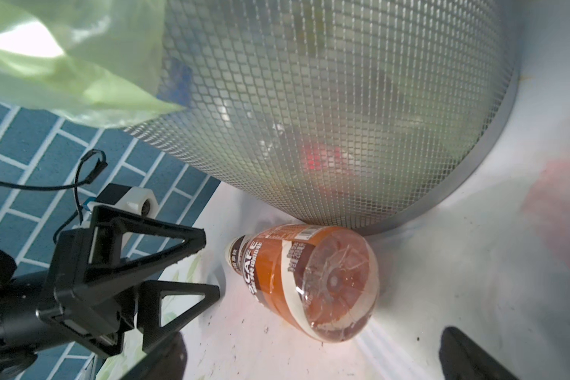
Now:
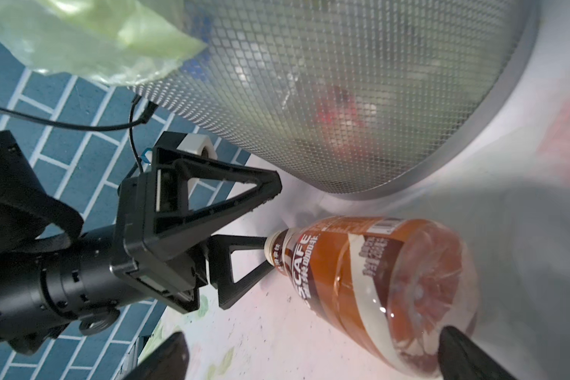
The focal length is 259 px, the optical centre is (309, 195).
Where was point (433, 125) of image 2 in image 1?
[418, 175]
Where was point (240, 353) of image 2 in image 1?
out of view
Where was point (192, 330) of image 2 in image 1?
hidden
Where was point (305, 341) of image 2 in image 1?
[280, 378]
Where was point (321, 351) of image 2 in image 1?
out of view
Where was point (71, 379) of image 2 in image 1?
out of view
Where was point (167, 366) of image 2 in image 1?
on the gripper
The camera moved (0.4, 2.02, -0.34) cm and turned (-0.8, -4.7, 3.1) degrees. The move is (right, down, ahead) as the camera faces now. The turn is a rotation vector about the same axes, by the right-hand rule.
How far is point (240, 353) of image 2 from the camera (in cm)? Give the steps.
Match in image 1: out of view, so can't triangulate
Depth: about 25.1 cm
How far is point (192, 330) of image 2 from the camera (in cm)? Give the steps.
Match in image 1: hidden, so can't triangulate
Depth: about 35.3 cm
